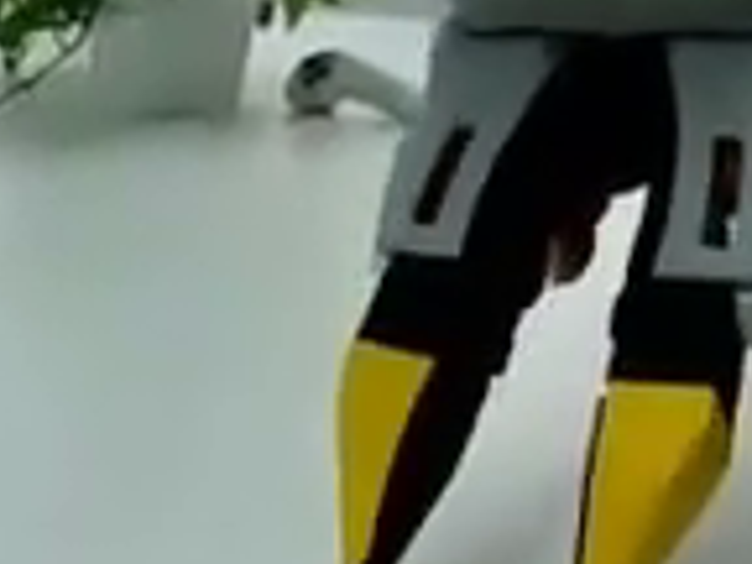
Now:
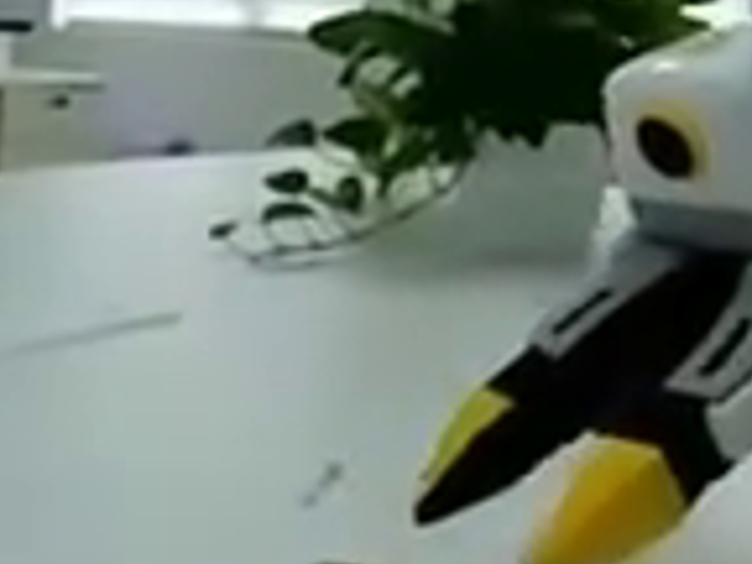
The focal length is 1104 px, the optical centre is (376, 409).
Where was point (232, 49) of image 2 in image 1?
out of view
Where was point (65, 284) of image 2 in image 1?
out of view
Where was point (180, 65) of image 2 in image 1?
out of view
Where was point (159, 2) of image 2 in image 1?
out of view
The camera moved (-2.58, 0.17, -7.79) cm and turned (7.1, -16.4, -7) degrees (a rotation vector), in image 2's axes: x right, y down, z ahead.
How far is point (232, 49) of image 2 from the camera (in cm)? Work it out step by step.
Match in image 1: out of view, so can't triangulate
Depth ≈ 353.0 cm
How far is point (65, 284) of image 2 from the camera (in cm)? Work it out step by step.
Match in image 1: out of view, so can't triangulate
Depth ≈ 75.3 cm
